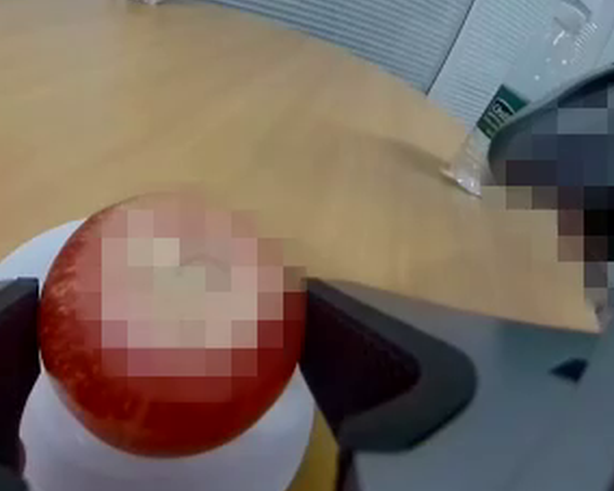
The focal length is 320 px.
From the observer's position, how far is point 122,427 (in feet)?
0.266

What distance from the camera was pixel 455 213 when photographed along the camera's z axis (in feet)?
1.191

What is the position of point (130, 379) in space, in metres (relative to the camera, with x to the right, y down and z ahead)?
(-0.040, 0.036, 0.075)

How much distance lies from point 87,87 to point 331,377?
0.287 m

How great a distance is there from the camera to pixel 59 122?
0.182m

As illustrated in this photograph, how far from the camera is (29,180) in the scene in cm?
14.4

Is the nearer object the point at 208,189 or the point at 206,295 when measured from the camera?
the point at 206,295

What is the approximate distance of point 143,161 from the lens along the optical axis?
7.99 inches

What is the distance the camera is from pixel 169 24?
0.409 m

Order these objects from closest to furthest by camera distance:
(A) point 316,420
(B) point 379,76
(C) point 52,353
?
(C) point 52,353, (A) point 316,420, (B) point 379,76

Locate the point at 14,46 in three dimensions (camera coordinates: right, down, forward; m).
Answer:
(-0.300, -0.197, 0.202)

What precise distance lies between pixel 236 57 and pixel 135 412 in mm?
456

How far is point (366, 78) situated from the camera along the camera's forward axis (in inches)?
22.64

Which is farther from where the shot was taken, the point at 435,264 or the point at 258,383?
the point at 435,264

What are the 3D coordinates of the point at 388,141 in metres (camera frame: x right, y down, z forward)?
(0.104, -0.121, 0.410)

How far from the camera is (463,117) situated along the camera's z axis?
137.3 cm

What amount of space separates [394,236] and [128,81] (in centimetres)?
28.4

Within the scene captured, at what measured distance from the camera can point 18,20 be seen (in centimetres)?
23.5

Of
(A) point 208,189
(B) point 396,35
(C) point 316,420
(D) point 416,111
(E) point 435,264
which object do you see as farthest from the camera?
(B) point 396,35

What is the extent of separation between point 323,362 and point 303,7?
0.993 metres

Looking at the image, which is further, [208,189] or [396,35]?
[396,35]

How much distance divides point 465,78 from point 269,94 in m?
1.178

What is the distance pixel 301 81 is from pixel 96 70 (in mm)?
289
